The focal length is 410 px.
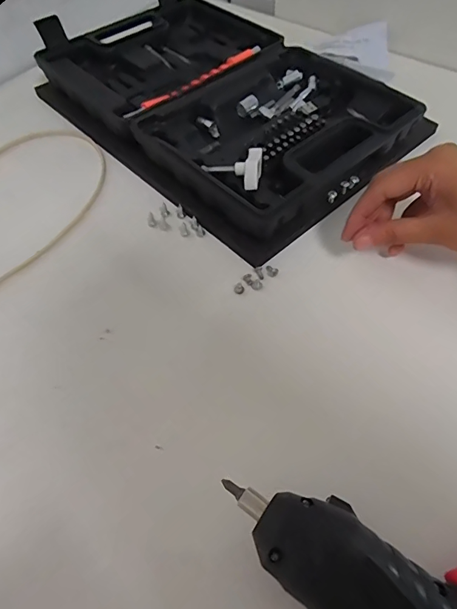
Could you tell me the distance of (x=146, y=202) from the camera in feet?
1.172

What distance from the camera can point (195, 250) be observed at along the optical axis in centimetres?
32.9

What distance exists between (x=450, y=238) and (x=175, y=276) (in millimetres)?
191

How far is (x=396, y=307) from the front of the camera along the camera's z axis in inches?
11.07

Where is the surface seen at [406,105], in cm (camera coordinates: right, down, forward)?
(15.9, -17.8, 36.7)

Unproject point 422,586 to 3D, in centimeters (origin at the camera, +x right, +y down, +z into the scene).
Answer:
(8.3, 12.1, 17.4)

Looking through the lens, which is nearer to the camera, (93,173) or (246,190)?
(246,190)

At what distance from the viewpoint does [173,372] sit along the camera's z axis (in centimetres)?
27.0

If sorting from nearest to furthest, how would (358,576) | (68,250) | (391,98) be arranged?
(358,576) < (68,250) < (391,98)

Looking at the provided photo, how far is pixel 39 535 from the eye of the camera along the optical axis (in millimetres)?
221

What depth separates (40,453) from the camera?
249 millimetres

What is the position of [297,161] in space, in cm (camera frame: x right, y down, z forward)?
(5.4, -11.3, 32.5)

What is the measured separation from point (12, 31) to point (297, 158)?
1.231 feet

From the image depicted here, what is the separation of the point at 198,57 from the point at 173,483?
435mm

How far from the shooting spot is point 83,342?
11.32 inches

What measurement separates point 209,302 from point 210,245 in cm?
5.5

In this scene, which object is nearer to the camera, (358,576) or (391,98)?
(358,576)

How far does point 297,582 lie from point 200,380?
0.122 metres

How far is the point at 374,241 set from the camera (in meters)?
0.281

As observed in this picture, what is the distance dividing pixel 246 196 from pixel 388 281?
12.4cm

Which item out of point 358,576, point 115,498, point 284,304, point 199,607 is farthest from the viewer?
point 284,304

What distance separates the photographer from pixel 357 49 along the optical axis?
0.480 meters

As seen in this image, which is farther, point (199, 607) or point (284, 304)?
point (284, 304)
